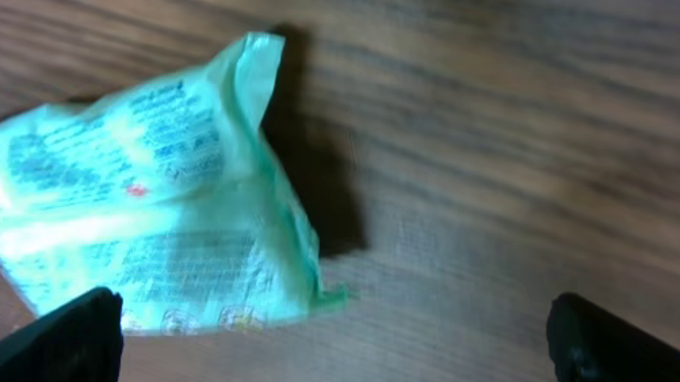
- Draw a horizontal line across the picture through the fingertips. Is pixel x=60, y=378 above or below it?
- Below.
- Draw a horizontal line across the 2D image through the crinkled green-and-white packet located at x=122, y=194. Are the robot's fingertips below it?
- Yes.
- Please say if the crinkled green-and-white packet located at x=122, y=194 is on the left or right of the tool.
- Left.
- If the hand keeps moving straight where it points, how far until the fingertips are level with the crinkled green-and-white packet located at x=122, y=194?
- 27 millimeters.
